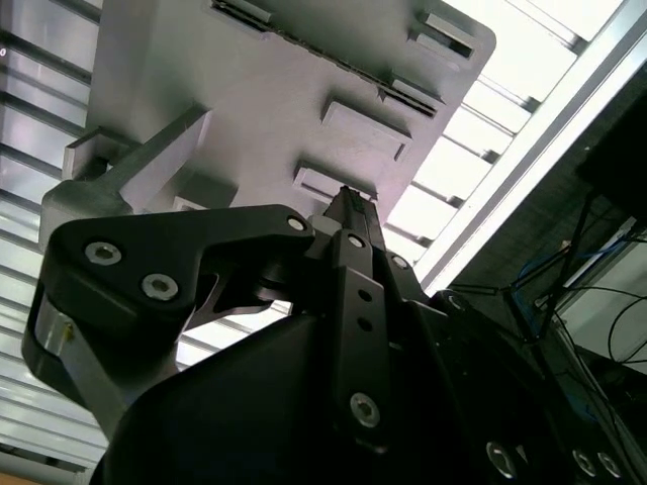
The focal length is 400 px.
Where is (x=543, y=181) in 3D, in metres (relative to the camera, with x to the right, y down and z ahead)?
(0.650, -0.173, 1.169)

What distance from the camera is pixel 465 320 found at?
0.359 feet

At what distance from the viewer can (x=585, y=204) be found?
1165mm

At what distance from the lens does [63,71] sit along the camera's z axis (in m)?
0.257

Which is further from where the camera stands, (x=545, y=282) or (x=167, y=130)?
(x=545, y=282)

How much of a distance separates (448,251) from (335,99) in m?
0.149

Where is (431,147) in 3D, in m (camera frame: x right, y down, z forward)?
(0.073, -0.062, 0.266)

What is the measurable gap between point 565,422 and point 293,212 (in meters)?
0.085

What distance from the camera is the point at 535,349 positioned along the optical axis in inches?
40.08

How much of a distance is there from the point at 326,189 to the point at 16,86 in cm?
21.7

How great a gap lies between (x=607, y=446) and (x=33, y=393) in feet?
1.743

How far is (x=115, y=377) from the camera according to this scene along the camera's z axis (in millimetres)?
66

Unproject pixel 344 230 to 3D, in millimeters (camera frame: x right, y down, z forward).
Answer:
(7, -3, 123)

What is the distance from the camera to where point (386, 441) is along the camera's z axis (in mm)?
62

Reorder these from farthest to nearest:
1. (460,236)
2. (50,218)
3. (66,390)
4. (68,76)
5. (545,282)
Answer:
(545,282) > (460,236) > (68,76) > (50,218) > (66,390)

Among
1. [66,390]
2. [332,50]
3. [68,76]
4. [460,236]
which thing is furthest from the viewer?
[460,236]

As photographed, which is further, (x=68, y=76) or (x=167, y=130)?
(x=68, y=76)

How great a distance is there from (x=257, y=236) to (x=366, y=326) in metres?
0.036

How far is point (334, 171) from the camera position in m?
0.277

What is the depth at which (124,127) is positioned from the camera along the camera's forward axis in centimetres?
26.7

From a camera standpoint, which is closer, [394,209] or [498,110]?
[498,110]

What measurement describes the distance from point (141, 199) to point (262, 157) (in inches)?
4.16

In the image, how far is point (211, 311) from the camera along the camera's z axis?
10.2 cm
